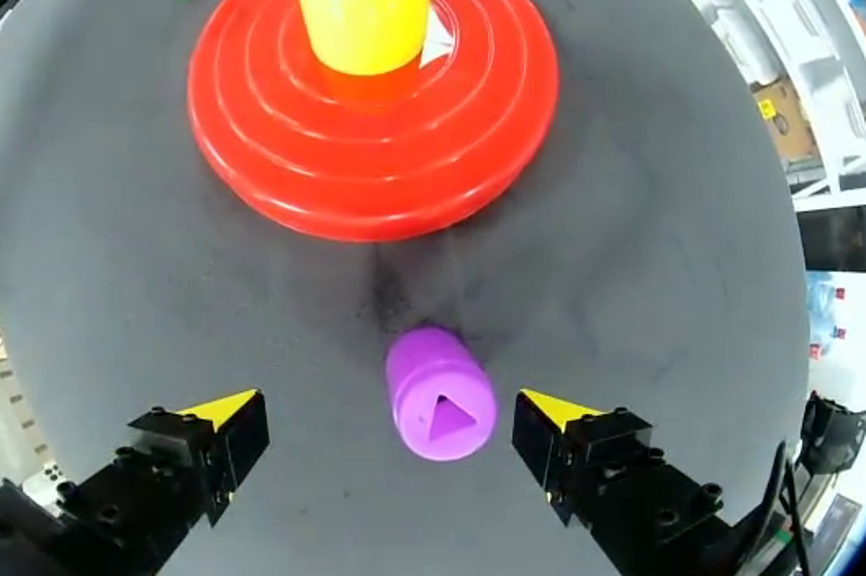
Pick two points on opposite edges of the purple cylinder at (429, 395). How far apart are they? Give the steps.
True size: about 2.7 cm
Edges: (392, 405), (489, 381)
Size in the image = sqrt((489 - 392)^2 + (405 - 381)^2) = 100 px
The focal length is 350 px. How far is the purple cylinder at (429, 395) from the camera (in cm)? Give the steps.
Depth = focal length * true size / size in the image = 350 * 2.7 / 100 = 9.5 cm
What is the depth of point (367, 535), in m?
0.140
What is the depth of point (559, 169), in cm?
13.9
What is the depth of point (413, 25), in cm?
9.8
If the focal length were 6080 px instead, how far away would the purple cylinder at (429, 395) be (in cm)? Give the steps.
Depth = focal length * true size / size in the image = 6080 * 2.7 / 100 = 164.2 cm
